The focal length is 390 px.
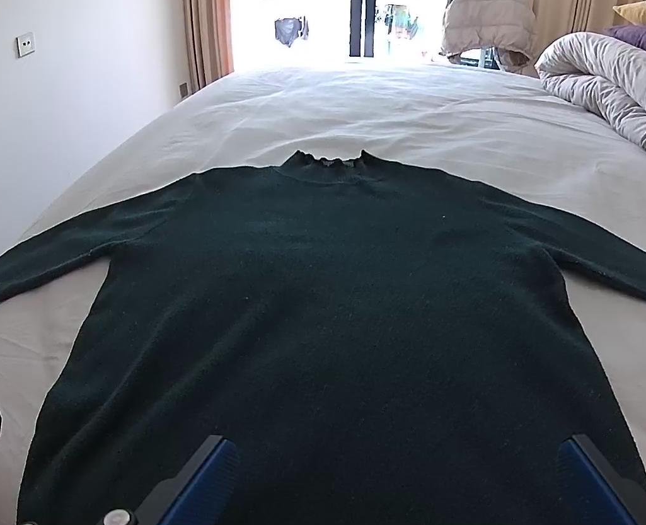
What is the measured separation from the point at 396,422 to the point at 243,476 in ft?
0.34

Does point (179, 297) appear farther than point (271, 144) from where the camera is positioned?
No

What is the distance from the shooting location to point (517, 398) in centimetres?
23.4

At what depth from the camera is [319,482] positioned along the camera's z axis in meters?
0.20

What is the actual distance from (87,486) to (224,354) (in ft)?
0.48

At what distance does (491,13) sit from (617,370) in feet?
7.14

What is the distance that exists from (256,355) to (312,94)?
812 millimetres

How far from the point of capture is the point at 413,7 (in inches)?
101.90

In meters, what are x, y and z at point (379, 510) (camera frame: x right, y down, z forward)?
(0.028, 0.139, 0.184)

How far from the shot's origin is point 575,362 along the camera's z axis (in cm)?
25.3

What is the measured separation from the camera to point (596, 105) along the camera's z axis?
0.94 metres

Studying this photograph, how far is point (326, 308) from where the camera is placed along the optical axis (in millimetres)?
315

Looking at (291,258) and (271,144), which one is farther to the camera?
(271,144)

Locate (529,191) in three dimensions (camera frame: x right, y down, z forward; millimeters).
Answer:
(284, -110, 484)

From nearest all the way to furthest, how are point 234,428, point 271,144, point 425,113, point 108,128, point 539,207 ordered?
point 234,428
point 539,207
point 271,144
point 425,113
point 108,128

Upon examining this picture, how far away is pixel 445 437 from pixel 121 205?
19.80 inches

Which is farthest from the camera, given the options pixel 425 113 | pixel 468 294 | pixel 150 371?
pixel 425 113

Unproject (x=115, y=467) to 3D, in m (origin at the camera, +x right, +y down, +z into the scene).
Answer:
(-0.150, 0.129, 0.209)

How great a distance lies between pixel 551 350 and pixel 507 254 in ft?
0.41

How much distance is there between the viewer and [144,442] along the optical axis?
0.741ft

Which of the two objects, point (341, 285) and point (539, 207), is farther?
point (539, 207)

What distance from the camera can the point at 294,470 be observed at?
208 millimetres

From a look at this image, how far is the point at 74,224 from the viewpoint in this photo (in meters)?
0.47
